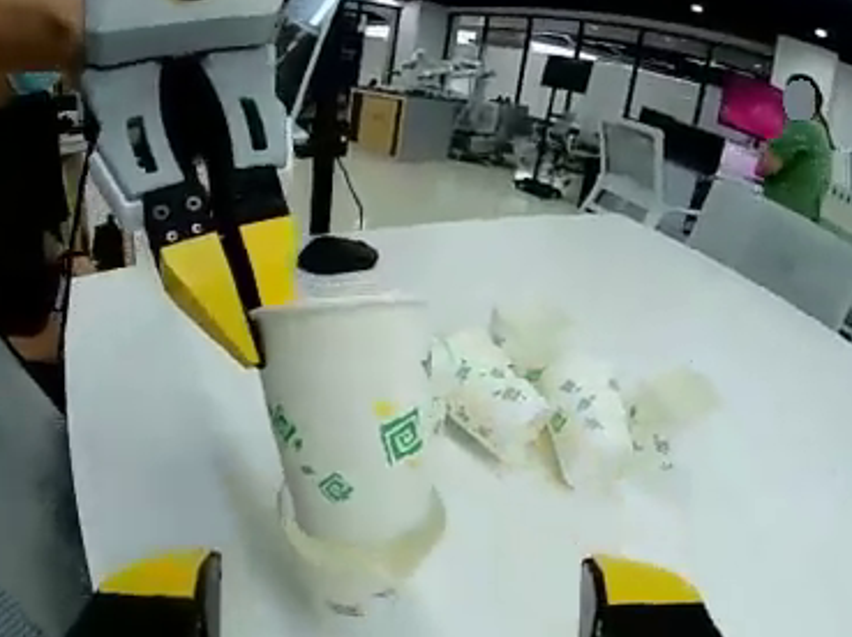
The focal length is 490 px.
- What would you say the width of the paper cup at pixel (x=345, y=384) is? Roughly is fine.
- 6 cm
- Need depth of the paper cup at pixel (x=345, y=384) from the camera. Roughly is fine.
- 15 cm
